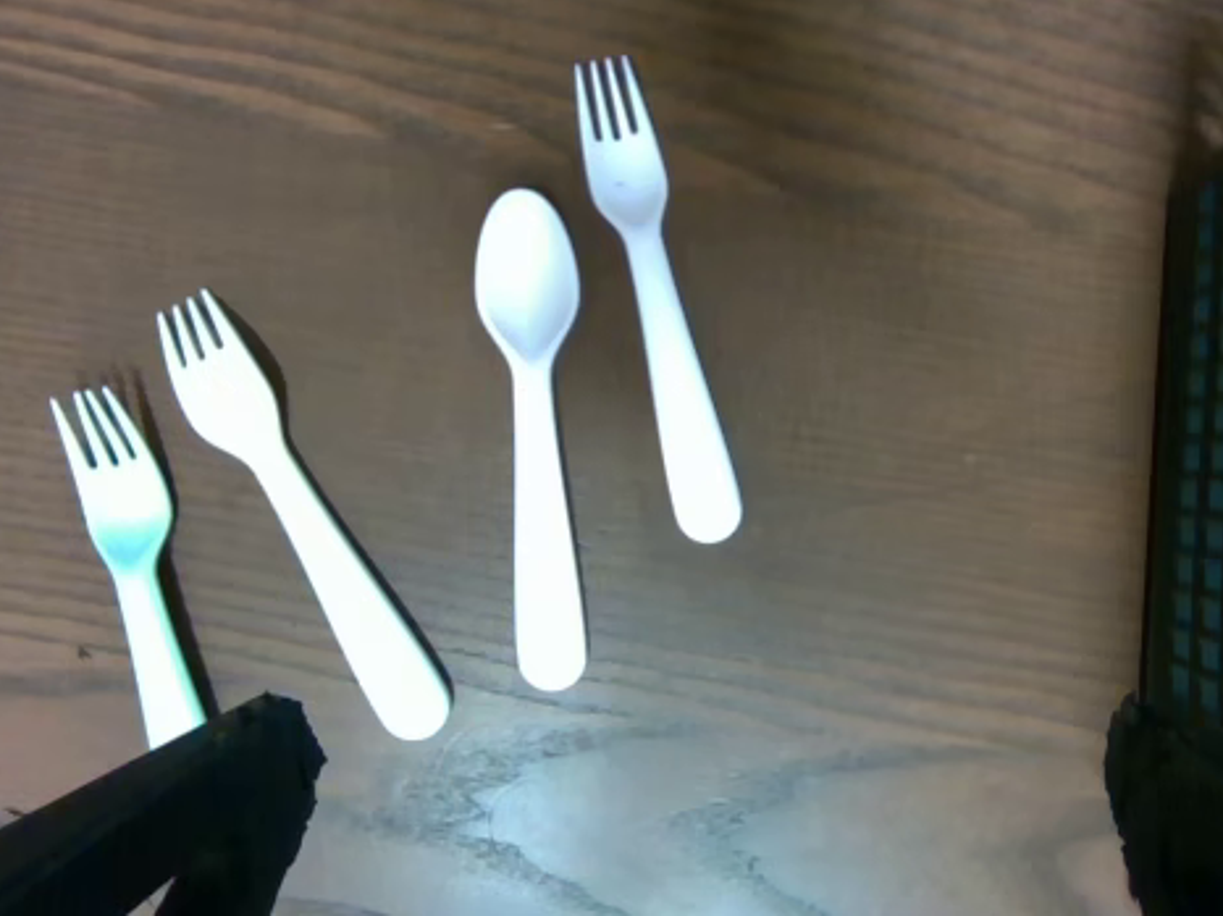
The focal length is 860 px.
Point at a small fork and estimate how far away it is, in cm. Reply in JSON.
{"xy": [227, 395], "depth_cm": 26.7}
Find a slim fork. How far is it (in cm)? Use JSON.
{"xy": [618, 129], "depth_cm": 28.2}
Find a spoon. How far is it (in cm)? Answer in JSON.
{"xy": [523, 261], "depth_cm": 27.4}
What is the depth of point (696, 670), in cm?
28.4
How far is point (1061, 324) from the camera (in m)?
0.298
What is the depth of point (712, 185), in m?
0.289
